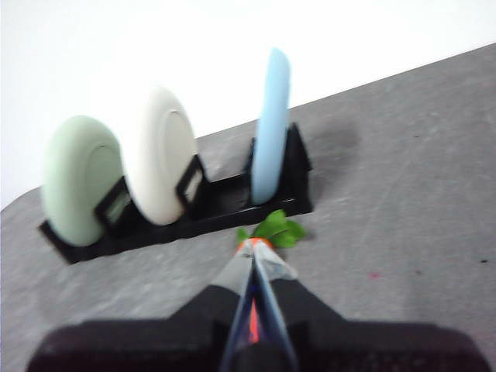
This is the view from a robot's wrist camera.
The true length of the plate seen at (83, 168), not its pixel size, is 169 millimeters.
From where the picture was taken, the plate seen at (83, 168) is about 472 millimeters away.
